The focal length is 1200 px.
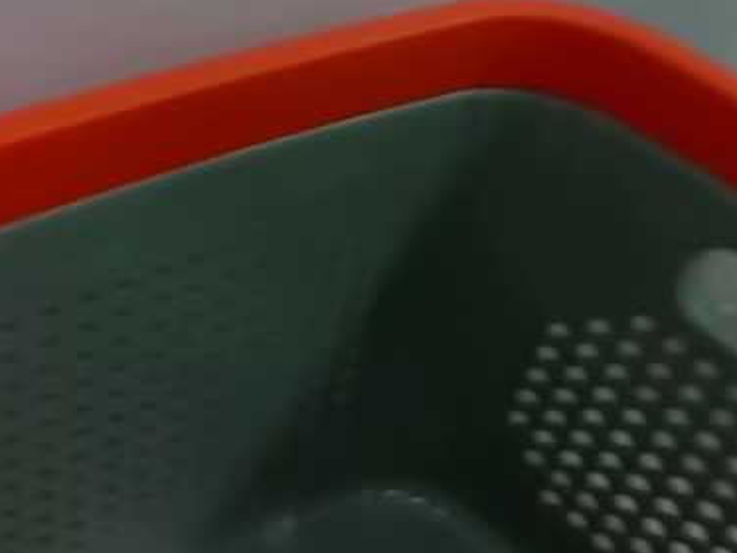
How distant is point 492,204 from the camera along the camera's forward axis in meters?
0.345

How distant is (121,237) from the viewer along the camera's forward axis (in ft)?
0.893

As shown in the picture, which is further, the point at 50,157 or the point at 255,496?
the point at 255,496

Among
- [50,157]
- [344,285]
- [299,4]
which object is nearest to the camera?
[50,157]

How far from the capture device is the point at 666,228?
12.83 inches

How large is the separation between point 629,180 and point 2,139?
0.169 meters

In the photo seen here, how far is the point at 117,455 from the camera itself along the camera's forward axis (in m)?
0.328

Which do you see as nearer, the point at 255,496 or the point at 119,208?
the point at 119,208

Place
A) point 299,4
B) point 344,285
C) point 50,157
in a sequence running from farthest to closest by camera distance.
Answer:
point 344,285 → point 299,4 → point 50,157

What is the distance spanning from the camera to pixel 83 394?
300mm

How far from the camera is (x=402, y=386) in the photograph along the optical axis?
38.7 cm

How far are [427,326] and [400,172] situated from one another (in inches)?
2.55

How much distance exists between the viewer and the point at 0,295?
259 mm

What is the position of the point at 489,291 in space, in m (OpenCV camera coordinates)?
(0.036, 0.004, 0.361)

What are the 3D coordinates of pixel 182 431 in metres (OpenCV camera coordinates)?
(-0.052, 0.044, 0.339)

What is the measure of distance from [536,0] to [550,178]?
50 mm

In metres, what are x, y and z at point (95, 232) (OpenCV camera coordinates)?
(-0.061, -0.010, 0.266)

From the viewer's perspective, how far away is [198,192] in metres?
0.279

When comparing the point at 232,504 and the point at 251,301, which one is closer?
the point at 251,301

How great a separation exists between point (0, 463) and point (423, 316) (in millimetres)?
134

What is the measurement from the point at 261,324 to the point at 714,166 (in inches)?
4.89

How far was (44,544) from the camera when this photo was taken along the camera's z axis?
33.4cm

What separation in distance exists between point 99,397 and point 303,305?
0.205 feet
